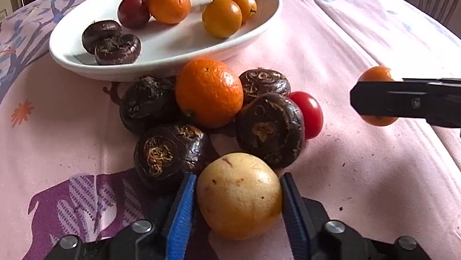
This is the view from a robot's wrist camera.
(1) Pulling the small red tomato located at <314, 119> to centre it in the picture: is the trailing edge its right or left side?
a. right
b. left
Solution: a. right
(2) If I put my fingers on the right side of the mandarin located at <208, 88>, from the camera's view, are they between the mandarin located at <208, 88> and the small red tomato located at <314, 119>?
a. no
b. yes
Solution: b. yes
